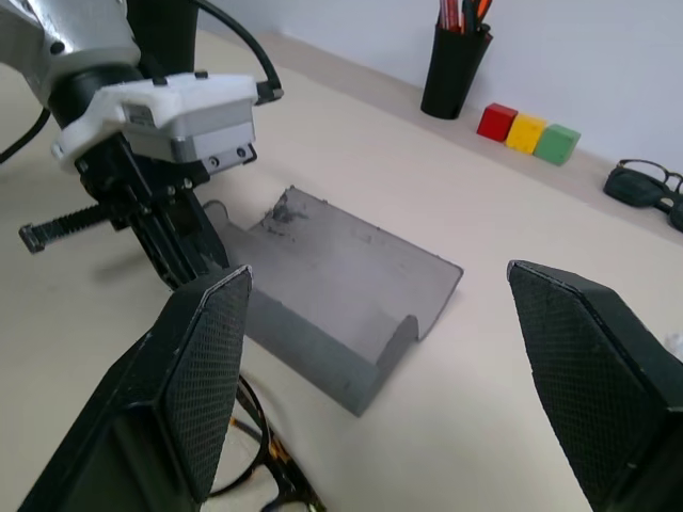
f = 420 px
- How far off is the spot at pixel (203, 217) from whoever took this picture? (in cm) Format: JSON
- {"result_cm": 22.8}
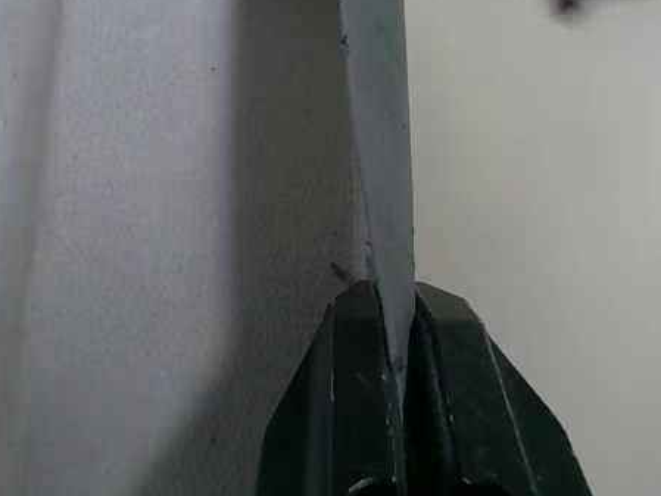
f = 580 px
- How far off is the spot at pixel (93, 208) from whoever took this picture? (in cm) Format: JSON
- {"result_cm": 11.1}
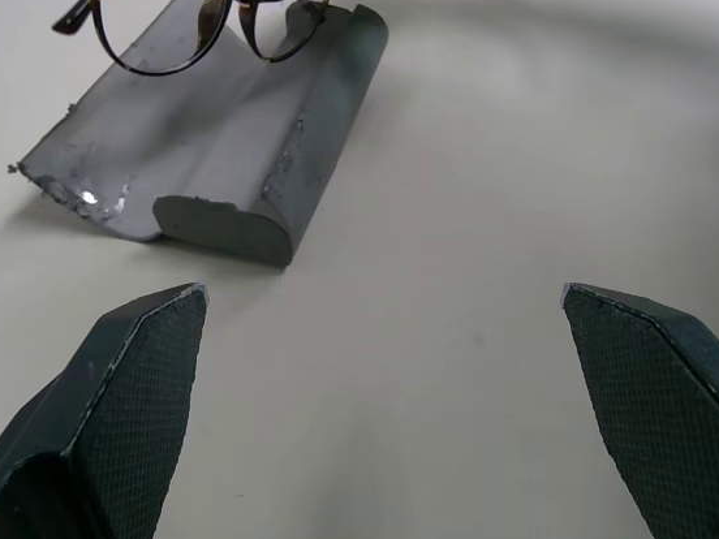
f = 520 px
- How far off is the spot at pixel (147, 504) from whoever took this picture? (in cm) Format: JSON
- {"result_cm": 7.0}
